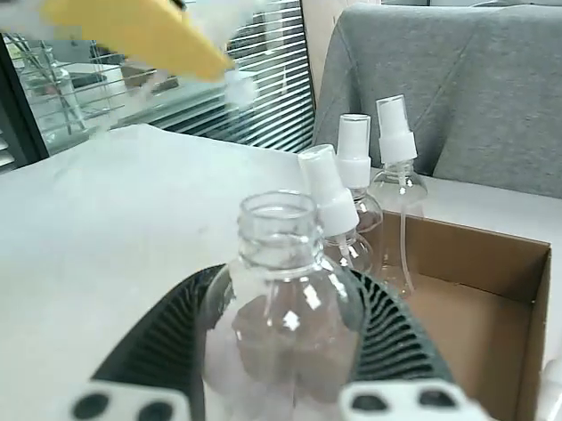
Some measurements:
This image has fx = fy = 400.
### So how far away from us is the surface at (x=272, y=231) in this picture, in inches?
3.9 in

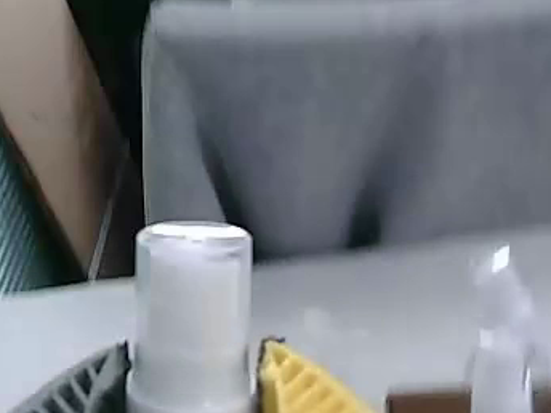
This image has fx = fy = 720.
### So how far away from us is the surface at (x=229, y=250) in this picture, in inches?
4.5 in

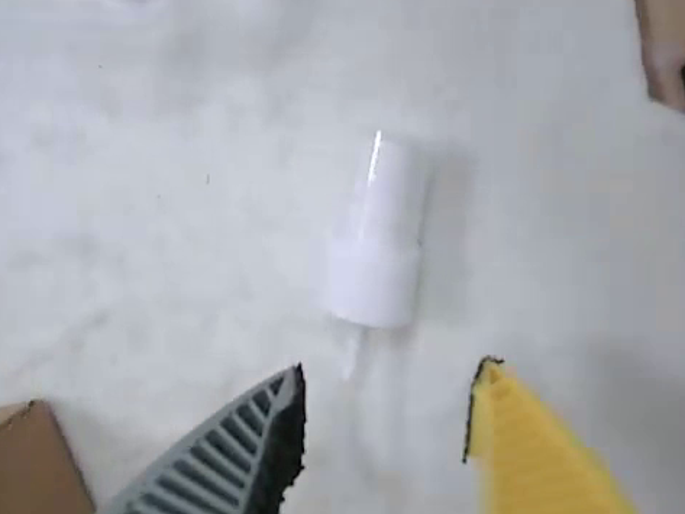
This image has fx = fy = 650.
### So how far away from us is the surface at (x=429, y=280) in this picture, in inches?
6.4 in

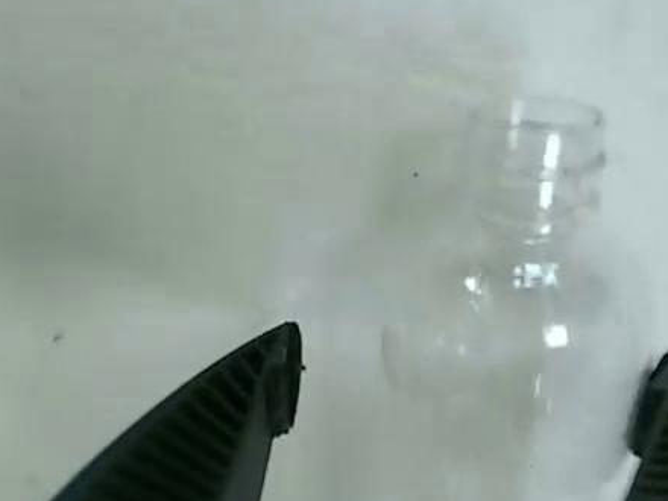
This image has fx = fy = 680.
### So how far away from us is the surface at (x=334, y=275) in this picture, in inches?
5.3 in

